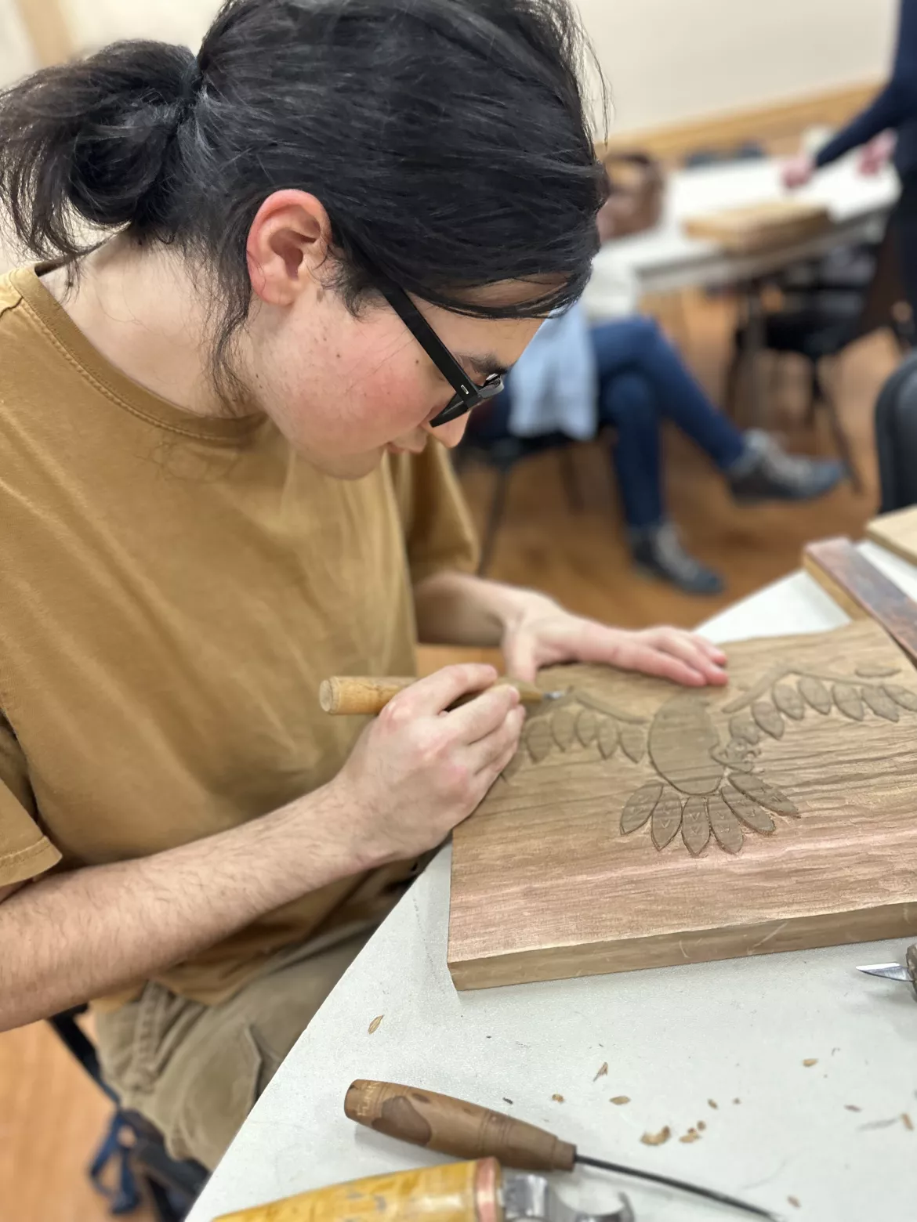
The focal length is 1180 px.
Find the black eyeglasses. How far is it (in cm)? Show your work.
Location: (438, 356)
Endpoints: (367, 259), (475, 406)
Apparent span = sqrt((475 - 367)^2 + (406 - 259)^2) = 182 px
True span: about 14.0 cm
Depth = focal length * true span / apparent span = 1180 * 14.0 / 182 = 90.8 cm
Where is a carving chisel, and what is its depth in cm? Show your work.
Location: (384, 692)
Endpoints: (318, 694), (565, 694)
Apparent span = 565 - 318 = 247 px
True span: about 19.4 cm
Depth = focal length * true span / apparent span = 1180 * 19.4 / 247 = 92.7 cm
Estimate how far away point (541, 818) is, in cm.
92.2
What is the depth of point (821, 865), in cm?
87.1
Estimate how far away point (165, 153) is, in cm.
90.8
